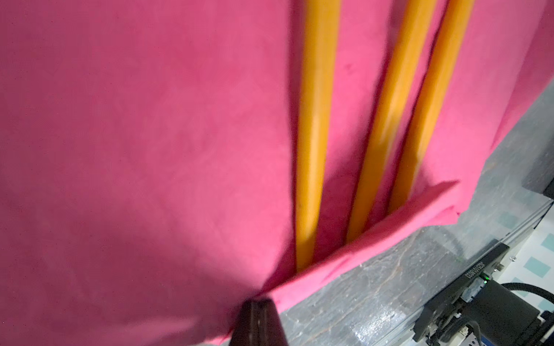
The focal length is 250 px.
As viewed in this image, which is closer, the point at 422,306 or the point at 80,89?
the point at 80,89

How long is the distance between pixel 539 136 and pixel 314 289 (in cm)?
24.6

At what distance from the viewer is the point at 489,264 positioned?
1.140 feet

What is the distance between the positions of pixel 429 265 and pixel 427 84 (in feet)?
0.598

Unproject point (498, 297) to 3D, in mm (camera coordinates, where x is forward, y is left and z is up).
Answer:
(324, -270, -144)

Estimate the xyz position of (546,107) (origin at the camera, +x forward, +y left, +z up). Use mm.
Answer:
(194, -192, 44)

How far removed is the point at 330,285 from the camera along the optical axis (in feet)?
0.419

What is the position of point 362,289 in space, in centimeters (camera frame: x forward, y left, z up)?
(15.6, -5.2, -6.7)

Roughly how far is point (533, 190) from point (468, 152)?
0.298 meters

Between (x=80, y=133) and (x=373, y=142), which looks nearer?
(x=80, y=133)

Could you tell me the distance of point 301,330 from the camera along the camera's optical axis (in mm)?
133

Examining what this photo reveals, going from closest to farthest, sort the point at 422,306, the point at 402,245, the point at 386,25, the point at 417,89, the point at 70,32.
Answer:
the point at 70,32 < the point at 386,25 < the point at 417,89 < the point at 402,245 < the point at 422,306

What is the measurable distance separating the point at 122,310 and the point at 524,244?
0.719 metres

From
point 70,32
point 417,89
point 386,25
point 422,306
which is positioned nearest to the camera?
point 70,32

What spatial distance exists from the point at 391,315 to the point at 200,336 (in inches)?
7.80

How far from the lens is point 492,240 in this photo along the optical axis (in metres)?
0.334

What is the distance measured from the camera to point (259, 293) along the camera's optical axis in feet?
0.288

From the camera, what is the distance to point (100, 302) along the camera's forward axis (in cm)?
5.4

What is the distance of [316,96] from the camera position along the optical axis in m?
0.055

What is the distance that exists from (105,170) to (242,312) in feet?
0.207

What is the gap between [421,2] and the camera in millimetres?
61

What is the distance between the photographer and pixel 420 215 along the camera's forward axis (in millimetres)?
103

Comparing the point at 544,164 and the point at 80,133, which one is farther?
the point at 544,164
